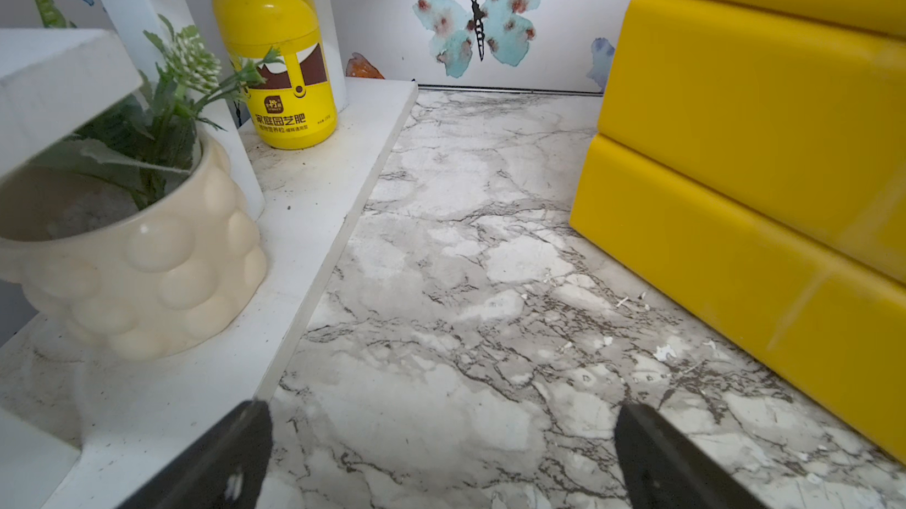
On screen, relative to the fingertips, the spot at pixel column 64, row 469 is lower.
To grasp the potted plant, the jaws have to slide left.
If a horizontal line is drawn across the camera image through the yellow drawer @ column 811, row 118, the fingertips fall below it.
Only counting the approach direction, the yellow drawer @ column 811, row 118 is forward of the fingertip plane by 7.7 centimeters.
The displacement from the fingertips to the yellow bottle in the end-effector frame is 12.5 centimeters left, 9.2 centimeters up and 22.9 centimeters forward.
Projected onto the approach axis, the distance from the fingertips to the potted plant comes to 6.9 centimeters.
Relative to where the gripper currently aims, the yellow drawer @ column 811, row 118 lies 14.0 centimeters right and 5.4 centimeters up.
